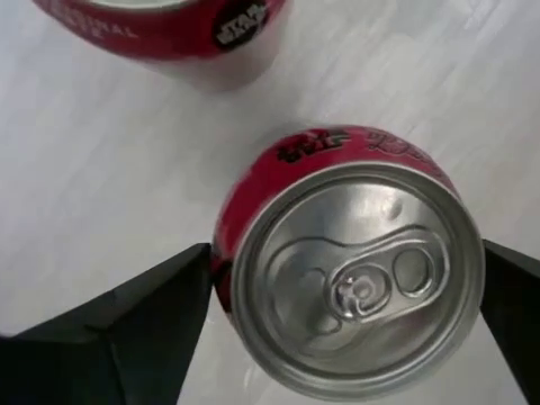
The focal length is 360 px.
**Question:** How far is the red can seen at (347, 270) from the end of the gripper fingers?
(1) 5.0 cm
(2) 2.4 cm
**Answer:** (2)

